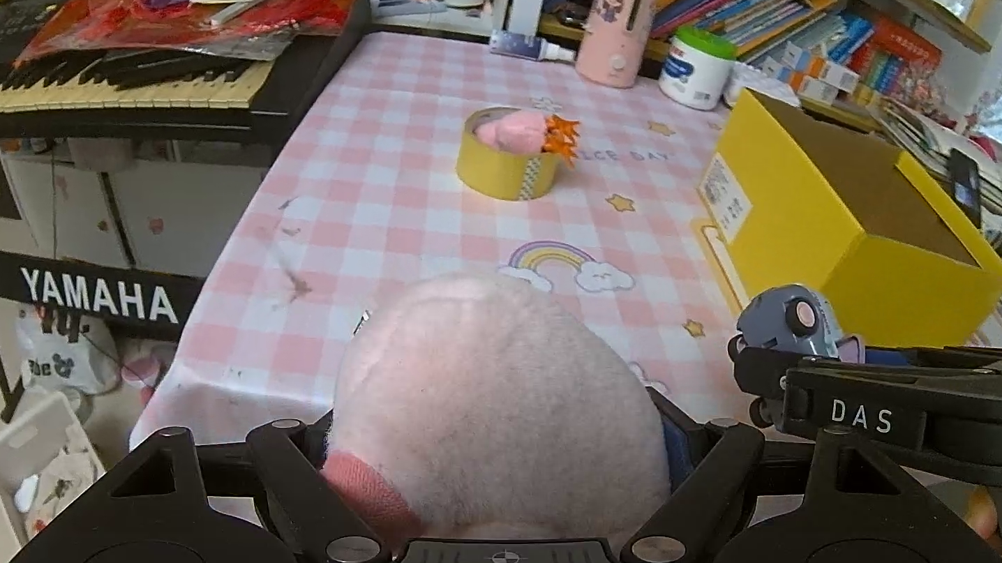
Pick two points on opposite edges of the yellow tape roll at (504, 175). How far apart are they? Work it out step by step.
True size ≈ 8.0 cm
Edge pixels: (460, 143), (557, 165)
Size in pixels = √((557 − 460)² + (165 − 143)²) = 99 px
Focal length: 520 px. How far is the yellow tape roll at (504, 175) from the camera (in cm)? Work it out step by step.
Distance = focal length × true size / size in pixels = 520 × 8.0 / 99 = 42.0 cm
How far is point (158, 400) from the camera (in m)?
0.252
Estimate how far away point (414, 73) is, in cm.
58.8
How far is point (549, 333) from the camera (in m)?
0.110
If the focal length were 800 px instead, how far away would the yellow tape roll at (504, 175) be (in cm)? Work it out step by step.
Distance = focal length × true size / size in pixels = 800 × 8.0 / 99 = 64.6 cm
